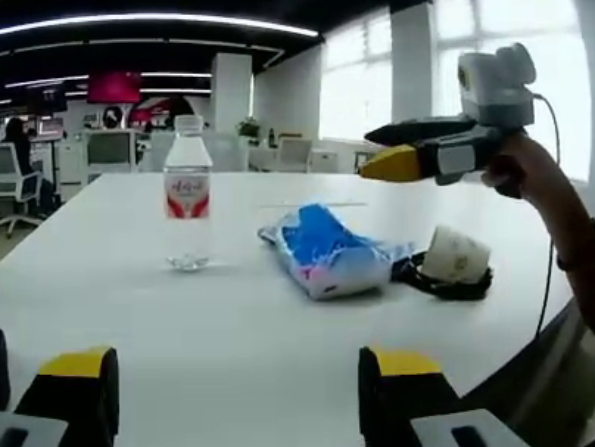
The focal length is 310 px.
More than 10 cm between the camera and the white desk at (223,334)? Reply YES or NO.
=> YES
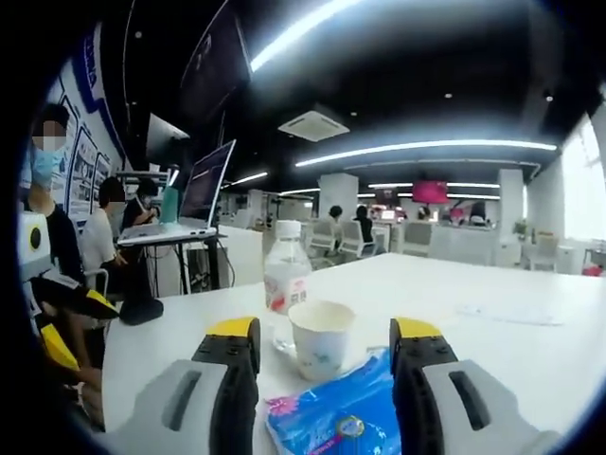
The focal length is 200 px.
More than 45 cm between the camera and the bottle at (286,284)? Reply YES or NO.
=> NO
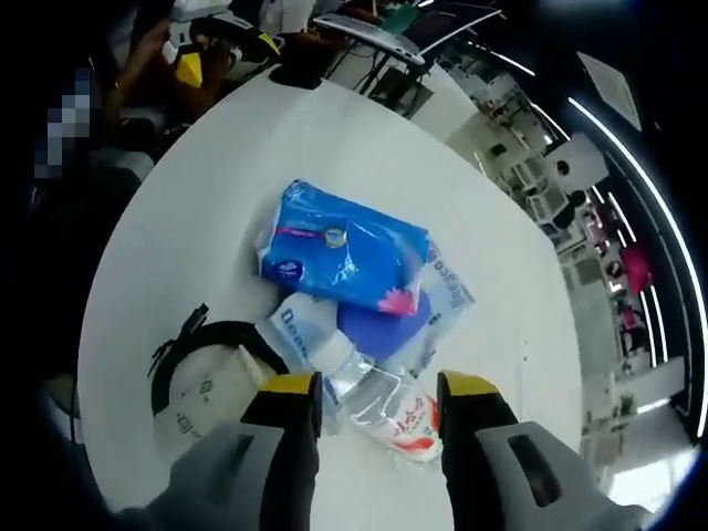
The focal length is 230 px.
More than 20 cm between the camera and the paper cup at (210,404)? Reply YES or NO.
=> NO
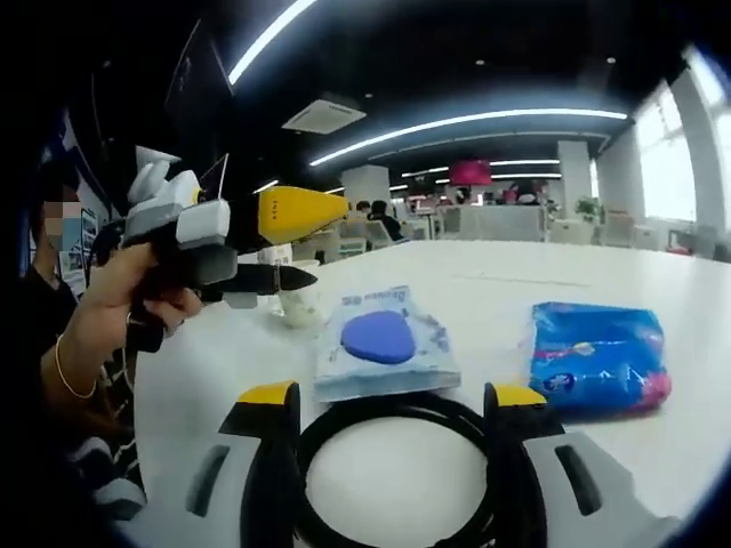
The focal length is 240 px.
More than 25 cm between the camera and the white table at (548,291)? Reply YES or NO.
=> YES
